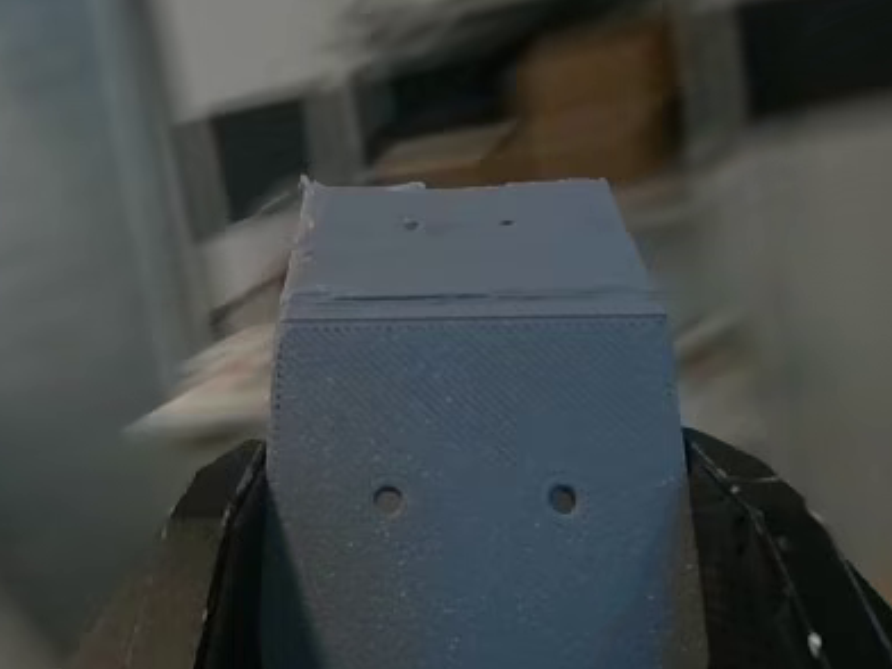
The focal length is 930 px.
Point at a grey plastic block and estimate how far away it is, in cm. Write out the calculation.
Location: (478, 544)
Endpoints: (269, 455), (681, 455)
Size in pixels = 681 - 269 = 412 px
True size ≈ 4.3 cm
Depth = focal length · true size / size in pixels = 930 · 4.3 / 412 = 9.7 cm
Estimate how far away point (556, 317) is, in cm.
9.9
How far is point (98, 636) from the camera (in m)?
0.073
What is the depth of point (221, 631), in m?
0.077
